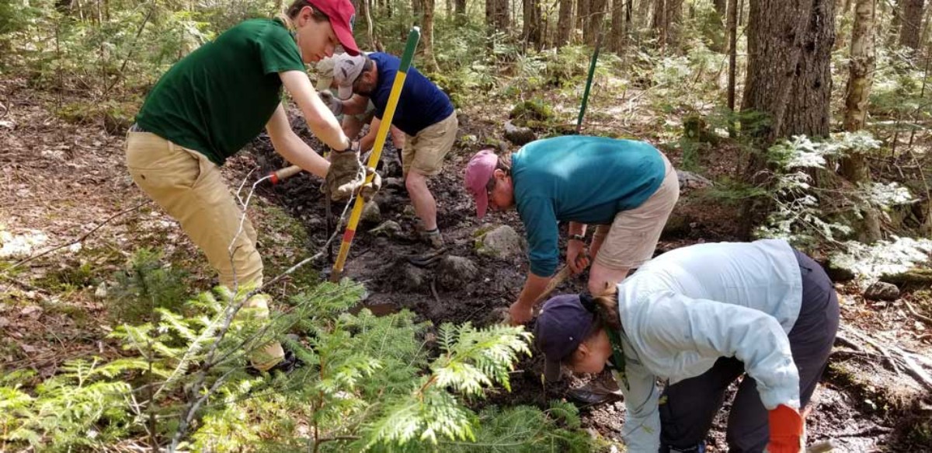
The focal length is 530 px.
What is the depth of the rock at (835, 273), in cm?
434.0
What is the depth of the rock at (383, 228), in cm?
564.5
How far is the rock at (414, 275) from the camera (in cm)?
477.3
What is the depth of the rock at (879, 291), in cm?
411.3
